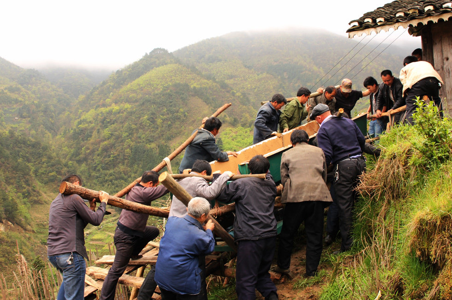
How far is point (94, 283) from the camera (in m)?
5.250
